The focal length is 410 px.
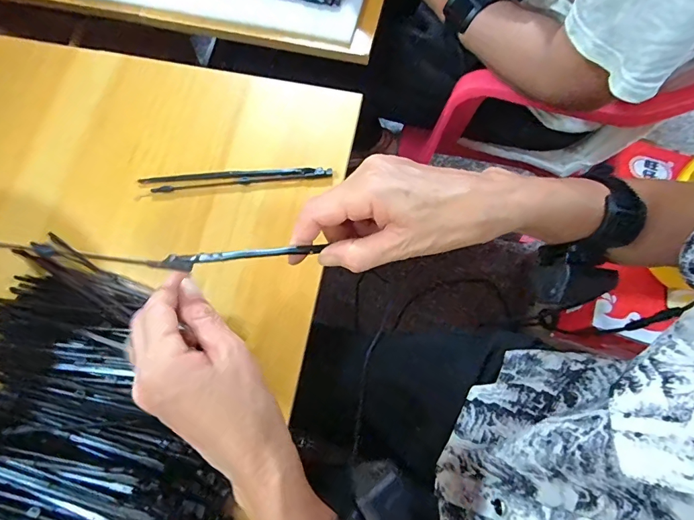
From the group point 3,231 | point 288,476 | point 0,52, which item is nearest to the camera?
point 288,476

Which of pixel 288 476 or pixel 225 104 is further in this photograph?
pixel 225 104

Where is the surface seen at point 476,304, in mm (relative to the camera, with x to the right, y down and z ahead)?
(157, 54, 499)

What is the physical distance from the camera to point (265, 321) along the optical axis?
0.375 meters

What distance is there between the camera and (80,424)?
31.1 cm

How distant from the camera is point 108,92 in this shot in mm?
431

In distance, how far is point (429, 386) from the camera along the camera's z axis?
49.2cm

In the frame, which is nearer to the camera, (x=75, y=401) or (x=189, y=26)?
(x=75, y=401)

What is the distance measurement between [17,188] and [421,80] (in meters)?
0.487

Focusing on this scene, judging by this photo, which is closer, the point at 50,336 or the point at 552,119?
the point at 50,336

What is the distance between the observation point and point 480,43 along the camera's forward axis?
0.457 m

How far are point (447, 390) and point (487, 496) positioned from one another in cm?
16.9

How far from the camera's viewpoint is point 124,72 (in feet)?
1.448

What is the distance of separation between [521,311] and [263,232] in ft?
1.035

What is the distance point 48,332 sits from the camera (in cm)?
33.8

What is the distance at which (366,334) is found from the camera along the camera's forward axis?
50.1 centimetres

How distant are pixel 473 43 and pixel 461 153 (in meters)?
0.228

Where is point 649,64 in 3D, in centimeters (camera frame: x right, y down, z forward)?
(22.6, -14.6, 30.7)

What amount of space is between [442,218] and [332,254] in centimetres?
7.5

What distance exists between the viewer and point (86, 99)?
426 millimetres

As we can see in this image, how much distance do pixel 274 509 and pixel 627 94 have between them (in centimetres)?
39.5

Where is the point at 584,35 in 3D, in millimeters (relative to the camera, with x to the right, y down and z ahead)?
(208, -197, 359)

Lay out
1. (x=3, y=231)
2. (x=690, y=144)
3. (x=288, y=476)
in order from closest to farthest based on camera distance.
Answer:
(x=288, y=476) → (x=3, y=231) → (x=690, y=144)
